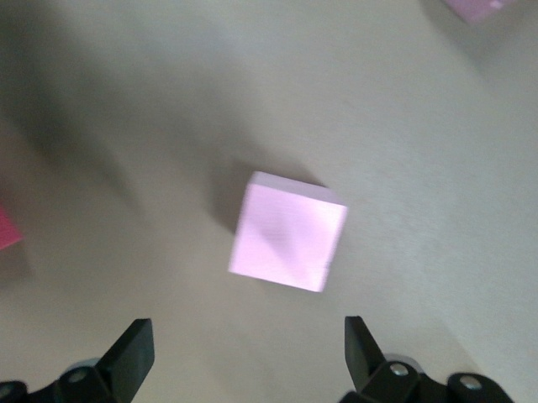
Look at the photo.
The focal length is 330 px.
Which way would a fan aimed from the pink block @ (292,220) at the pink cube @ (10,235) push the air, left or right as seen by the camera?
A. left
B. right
A.
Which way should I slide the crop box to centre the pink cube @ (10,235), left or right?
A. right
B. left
B.
